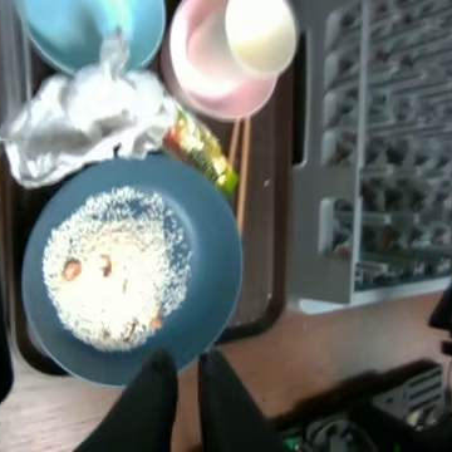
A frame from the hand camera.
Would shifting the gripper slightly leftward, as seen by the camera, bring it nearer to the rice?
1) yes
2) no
1
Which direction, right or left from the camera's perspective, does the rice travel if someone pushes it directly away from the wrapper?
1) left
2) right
1
